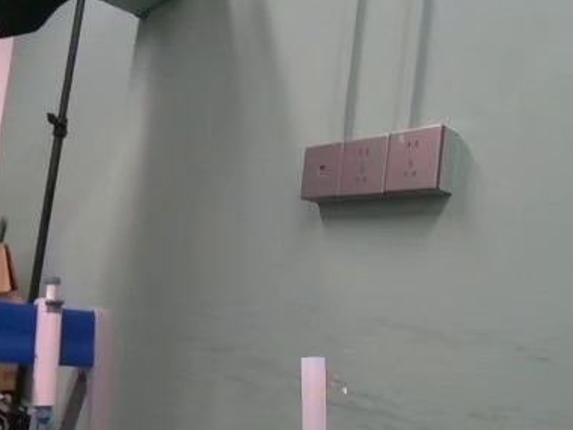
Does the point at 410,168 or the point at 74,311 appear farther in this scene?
the point at 410,168

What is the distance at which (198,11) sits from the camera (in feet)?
4.672

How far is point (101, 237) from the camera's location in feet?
5.275

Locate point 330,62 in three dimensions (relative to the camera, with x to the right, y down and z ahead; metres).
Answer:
(0.075, -0.257, 1.036)

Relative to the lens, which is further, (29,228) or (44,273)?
(29,228)

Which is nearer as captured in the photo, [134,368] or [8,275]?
[134,368]

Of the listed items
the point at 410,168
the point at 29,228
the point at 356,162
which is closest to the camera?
the point at 410,168

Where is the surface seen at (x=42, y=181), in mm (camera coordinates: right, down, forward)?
(-853, -115, 2079)

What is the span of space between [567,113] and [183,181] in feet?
2.767

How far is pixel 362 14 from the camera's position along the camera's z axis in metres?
1.000

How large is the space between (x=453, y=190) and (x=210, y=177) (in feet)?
1.958

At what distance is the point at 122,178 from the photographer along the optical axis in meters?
1.571

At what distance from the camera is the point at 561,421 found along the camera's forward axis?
0.634m

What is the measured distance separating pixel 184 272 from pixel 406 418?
633 millimetres

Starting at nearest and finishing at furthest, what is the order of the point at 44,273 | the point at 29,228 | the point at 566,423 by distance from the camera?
the point at 566,423 → the point at 44,273 → the point at 29,228

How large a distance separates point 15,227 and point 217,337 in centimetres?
142.2

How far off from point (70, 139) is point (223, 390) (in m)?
1.161

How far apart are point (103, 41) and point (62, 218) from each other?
554mm

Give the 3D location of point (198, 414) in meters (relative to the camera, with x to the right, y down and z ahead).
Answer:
(-0.174, 0.393, 1.139)

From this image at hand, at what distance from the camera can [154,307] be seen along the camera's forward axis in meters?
1.334

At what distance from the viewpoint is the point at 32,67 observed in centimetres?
237.1

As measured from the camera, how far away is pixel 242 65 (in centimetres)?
124.3

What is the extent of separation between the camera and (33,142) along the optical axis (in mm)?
2221
